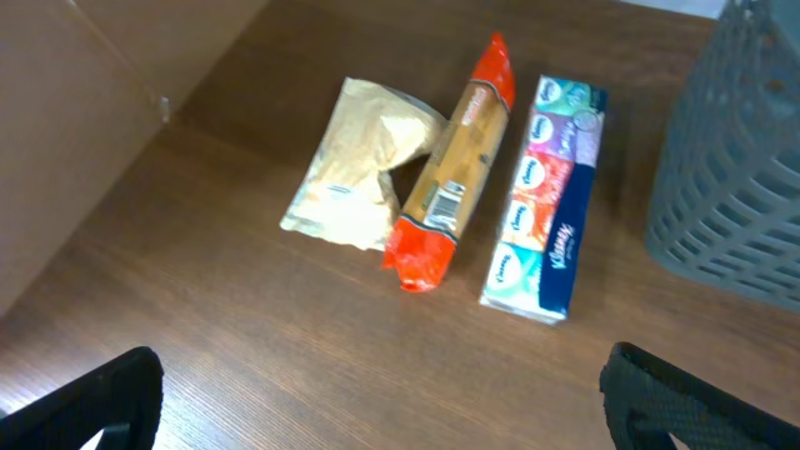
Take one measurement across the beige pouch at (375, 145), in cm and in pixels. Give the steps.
Physical size ~ 19.6 cm
Opposite edges: (332, 241), (400, 92)
Size in the image = sqrt((400 - 332)**2 + (241 - 92)**2) = 164 px
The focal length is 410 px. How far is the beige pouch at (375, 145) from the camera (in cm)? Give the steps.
Distance from the camera = focal length * physical size / size in the image = 410 * 19.6 / 164 = 49.0 cm
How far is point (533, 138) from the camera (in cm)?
42.6
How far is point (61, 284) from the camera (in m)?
0.48
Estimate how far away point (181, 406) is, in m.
0.41
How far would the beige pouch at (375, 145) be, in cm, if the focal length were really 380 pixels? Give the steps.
Distance from the camera = focal length * physical size / size in the image = 380 * 19.6 / 164 = 45.4 cm
